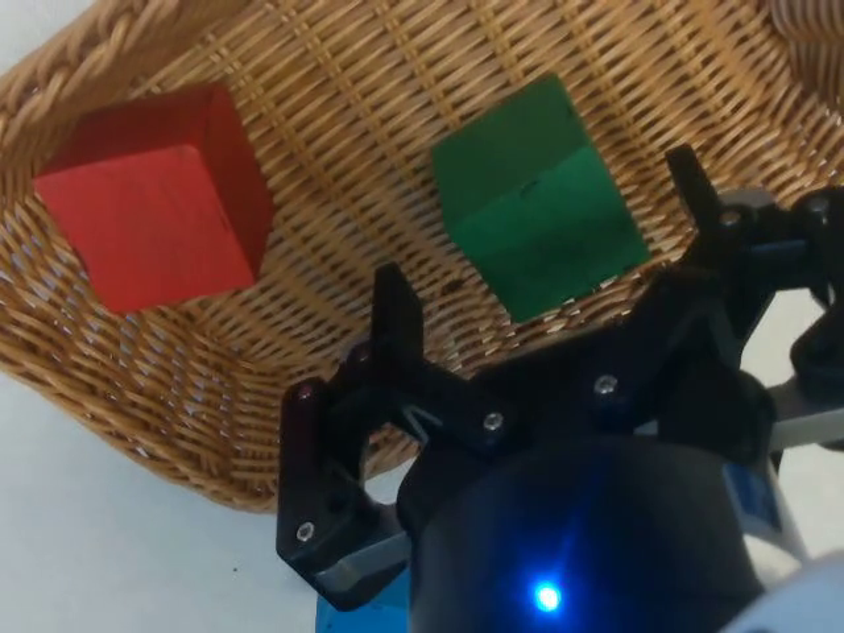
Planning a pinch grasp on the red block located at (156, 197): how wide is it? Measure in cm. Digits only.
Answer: 6.7
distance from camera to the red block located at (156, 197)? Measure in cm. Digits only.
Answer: 23.1
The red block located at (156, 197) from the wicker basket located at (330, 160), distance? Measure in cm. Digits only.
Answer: 7.3
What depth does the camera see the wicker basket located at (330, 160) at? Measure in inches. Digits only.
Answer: 11.2
